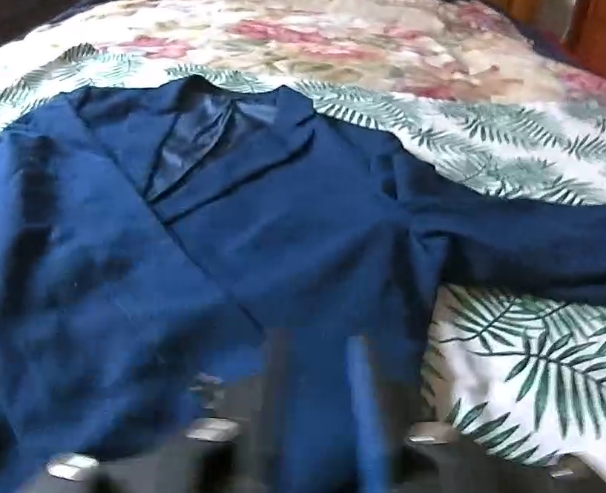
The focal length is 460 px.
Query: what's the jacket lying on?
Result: it's lying on a white fabric with a green leaf print.
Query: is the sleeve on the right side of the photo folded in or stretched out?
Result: it's stretched out to the side.
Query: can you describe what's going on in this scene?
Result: a dark blue jacket is laid out on patterned fabric, with a pink and cream flowery cover further back. the blurry dark jaws of a gripper are in the foreground, pointing towards the jacket.
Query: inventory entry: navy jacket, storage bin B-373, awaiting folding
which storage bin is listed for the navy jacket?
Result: bin B-373
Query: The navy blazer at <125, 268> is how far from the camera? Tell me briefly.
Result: Its depth is about 0.281 metres.
